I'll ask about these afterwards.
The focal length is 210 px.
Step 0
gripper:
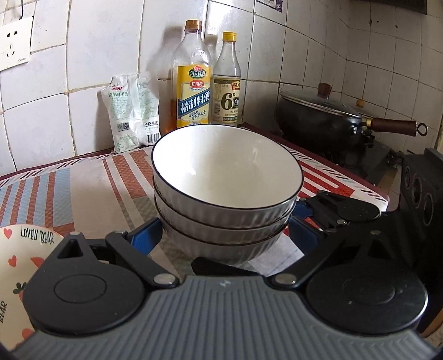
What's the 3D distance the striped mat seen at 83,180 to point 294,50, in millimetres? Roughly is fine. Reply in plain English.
Around 724 millimeters.

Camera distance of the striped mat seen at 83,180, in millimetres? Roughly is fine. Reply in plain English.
Somewhere near 271 millimeters.

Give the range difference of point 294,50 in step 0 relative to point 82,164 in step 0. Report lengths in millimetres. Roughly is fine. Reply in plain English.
It's 296 millimeters farther away.

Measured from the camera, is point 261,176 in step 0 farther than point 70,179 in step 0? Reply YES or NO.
NO

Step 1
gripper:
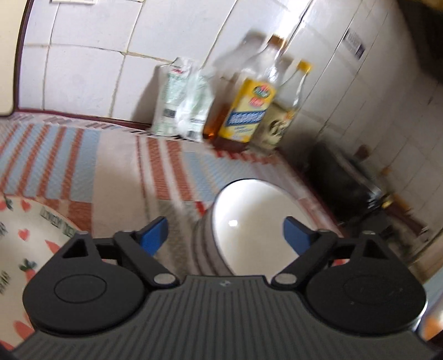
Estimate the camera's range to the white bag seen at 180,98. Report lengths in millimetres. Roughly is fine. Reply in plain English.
The camera is 353 millimeters from the white bag seen at 180,98.

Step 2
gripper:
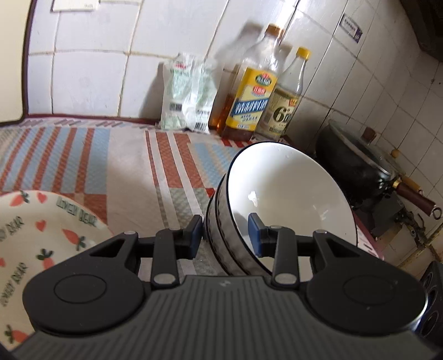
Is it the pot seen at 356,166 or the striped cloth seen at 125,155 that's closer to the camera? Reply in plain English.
The striped cloth is closer.

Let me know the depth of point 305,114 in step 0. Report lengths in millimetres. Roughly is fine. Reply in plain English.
The depth is 462 millimeters.

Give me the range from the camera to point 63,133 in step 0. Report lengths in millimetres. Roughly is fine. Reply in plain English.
It's roughly 312 millimeters from the lens.

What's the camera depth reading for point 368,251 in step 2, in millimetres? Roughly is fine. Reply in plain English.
Roughly 314 millimeters from the viewpoint.

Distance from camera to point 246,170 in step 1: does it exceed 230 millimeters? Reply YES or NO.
YES

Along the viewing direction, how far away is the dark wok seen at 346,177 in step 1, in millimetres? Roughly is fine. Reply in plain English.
Around 443 millimeters.

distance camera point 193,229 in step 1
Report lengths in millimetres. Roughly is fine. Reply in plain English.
The camera is 256 millimeters from point 193,229 in step 1.

